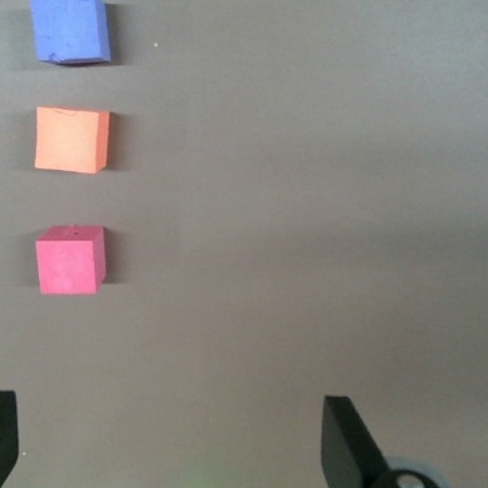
With the gripper as reference, the bright orange foam block seen at x=70, y=135 sits to the left.
To face the bright orange foam block seen at x=70, y=135 head-on, the arm should shift in its camera frame up.
The purple-blue cube seen at x=70, y=22 is at a depth of 0.484 m.
Looking down the gripper's axis, the fingertips are behind the bright orange foam block seen at x=70, y=135 by 0.359 m.
Aligning the TCP with the purple-blue cube seen at x=70, y=22 requires a shift to the left.
Right now, the red-pink cube seen at x=70, y=250 is 0.400 m from the gripper tips.
